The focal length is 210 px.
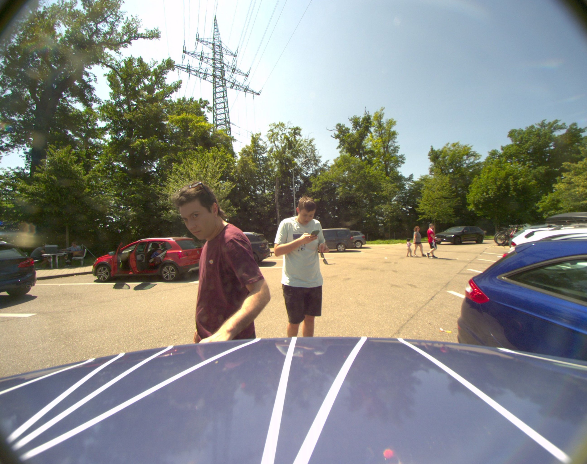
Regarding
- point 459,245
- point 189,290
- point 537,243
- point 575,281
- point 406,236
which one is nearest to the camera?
point 189,290

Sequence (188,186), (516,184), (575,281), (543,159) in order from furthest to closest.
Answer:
(543,159)
(516,184)
(188,186)
(575,281)

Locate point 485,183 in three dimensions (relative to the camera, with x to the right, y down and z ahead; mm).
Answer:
(23866, -6299, 25790)

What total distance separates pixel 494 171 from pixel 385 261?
26867 mm

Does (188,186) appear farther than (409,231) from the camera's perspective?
No

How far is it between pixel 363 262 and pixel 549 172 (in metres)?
63.4

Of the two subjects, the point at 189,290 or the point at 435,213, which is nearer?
the point at 189,290

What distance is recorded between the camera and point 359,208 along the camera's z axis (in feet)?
97.2

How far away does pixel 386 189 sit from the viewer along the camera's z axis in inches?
1090

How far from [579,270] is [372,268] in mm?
7773

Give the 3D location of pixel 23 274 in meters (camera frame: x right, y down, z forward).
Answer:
(-7.04, 1.03, 5.35)

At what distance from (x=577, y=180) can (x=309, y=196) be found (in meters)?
21.3

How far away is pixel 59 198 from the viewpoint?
11438 mm

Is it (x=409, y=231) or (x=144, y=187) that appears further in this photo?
(x=409, y=231)

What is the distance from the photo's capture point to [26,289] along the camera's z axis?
534cm

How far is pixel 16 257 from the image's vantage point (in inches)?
213

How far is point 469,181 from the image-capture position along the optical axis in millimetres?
37773

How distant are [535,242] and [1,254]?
40.5ft

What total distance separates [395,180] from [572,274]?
37.5 meters

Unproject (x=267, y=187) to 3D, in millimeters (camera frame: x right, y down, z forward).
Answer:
(-3865, -6708, 29449)

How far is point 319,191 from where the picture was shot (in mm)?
26850

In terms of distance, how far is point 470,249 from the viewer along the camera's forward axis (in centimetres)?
1497

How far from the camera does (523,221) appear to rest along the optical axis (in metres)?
37.4
